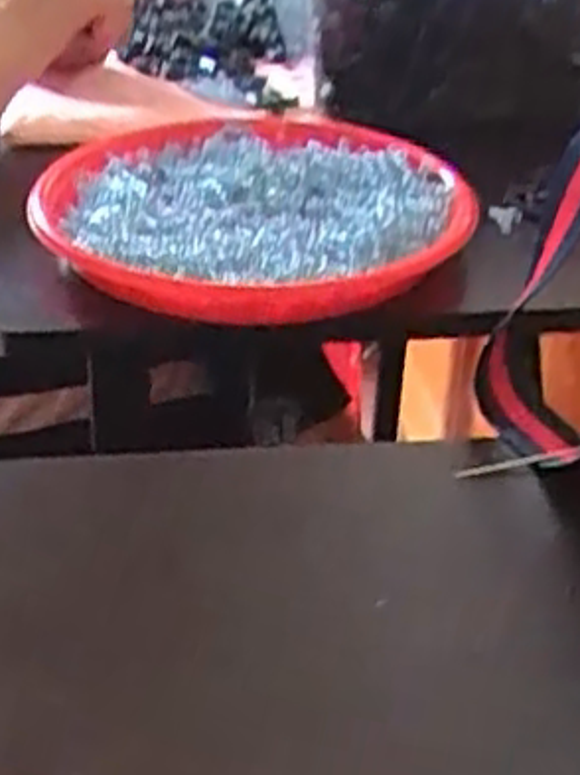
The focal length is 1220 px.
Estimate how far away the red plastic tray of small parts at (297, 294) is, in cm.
67.8
